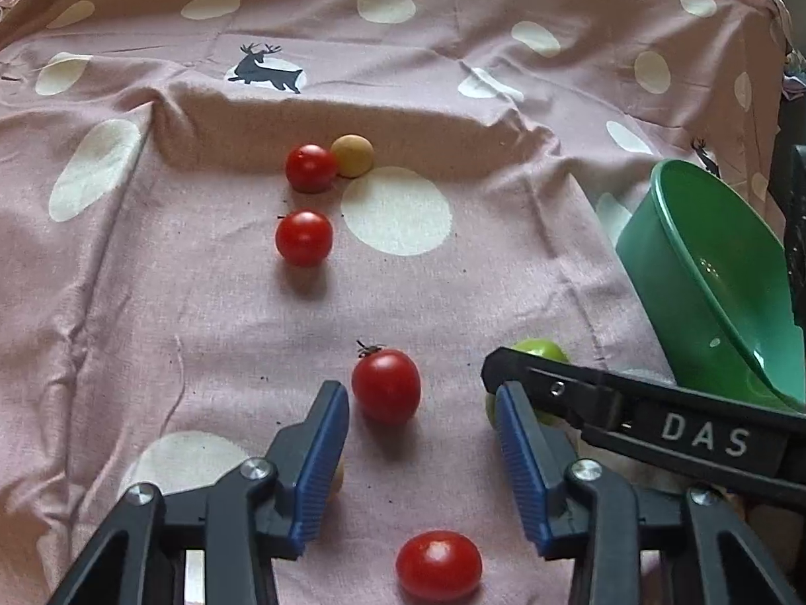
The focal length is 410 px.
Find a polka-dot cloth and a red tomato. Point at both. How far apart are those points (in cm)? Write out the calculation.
Polka-dot cloth: pixel (96, 288), depth ≈ 12.7 cm
Red tomato: pixel (387, 394), depth ≈ 14.8 cm
Gap in the image plane ≈ 12.9 cm
Depth gap = 14.8 - 12.7 = 2.1 cm
Total distance = sqrt(gap in the image plane^2 + depth gap^2) = sqrt(12.9^2 + 2.1^2) = 13.1 cm
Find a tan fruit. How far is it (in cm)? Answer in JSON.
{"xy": [353, 154], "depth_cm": 22.3}
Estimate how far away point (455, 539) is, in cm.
12.1
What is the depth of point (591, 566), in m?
0.05
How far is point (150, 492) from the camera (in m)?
0.06
